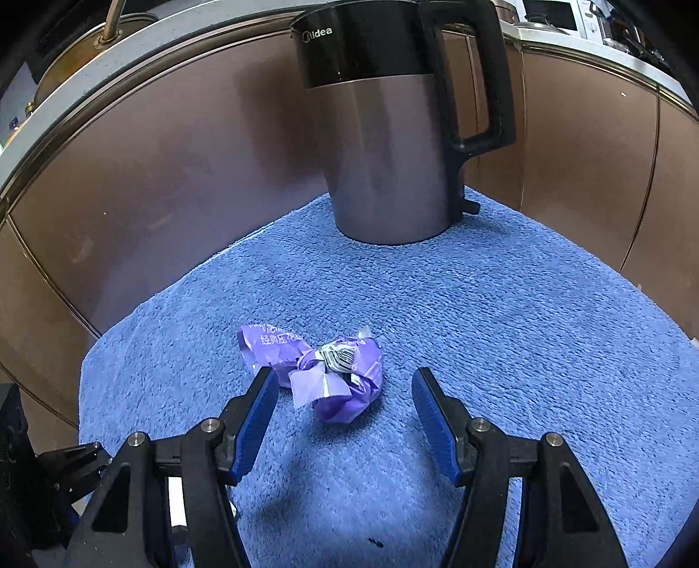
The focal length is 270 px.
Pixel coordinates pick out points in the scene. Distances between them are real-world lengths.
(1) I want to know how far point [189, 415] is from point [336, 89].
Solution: Roughly 291 mm in a straight line.
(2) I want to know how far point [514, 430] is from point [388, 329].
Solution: Roughly 111 mm in a straight line.
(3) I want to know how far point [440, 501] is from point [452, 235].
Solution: Roughly 228 mm in a straight line.
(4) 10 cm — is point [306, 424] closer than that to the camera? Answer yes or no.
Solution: No
